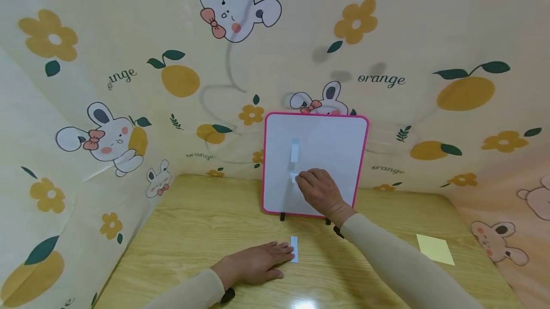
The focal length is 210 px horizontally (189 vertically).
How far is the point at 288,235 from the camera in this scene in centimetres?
60.6

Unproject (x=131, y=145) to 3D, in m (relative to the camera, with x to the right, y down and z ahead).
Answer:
(-0.363, -0.025, 0.536)

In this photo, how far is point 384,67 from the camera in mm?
433

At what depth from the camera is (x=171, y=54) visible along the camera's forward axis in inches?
16.07

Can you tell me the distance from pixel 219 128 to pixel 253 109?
128 mm

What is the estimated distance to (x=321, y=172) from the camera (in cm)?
49.3

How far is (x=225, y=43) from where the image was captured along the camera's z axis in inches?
16.21

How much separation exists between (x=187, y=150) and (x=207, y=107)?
0.221 metres

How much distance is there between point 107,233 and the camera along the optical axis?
1.657 ft

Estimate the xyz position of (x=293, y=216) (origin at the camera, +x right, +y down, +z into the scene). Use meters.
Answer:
(0.074, 0.217, 0.650)

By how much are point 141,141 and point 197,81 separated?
0.263m

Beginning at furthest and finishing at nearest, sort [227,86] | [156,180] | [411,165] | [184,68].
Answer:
[156,180] → [411,165] → [227,86] → [184,68]

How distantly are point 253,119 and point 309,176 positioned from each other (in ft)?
0.769

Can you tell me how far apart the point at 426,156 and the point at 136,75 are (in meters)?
0.794

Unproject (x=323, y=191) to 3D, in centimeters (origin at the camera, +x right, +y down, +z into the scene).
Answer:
(12.3, 9.6, 47.5)

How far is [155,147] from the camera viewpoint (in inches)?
25.25

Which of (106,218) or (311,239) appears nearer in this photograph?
(106,218)

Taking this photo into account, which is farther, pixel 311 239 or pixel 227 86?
pixel 311 239

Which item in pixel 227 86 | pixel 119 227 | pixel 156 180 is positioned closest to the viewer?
pixel 227 86

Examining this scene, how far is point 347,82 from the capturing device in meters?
0.473

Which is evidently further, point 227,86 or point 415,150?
point 415,150

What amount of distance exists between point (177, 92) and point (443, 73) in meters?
0.568

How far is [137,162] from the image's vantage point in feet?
1.893
